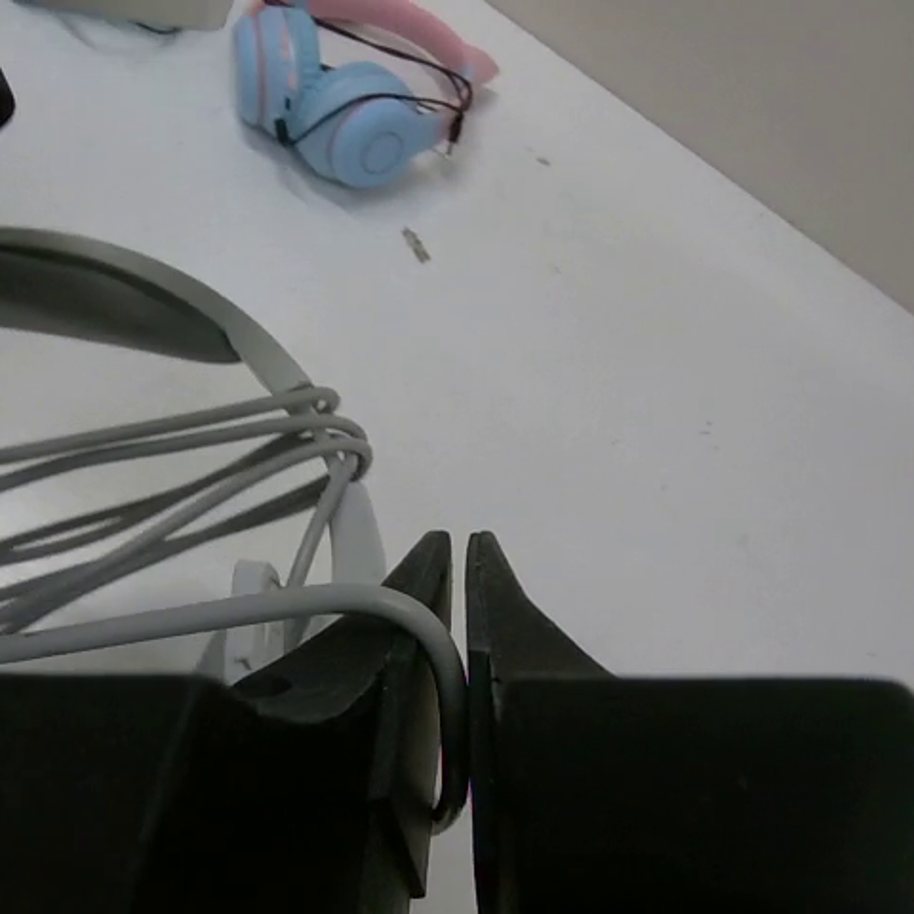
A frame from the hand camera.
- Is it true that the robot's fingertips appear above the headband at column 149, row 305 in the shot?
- No.
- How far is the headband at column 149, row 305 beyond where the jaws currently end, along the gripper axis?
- Roughly 7.5 cm ahead of the tips.
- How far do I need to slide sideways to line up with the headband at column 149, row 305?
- It's 8.4 cm to the left.
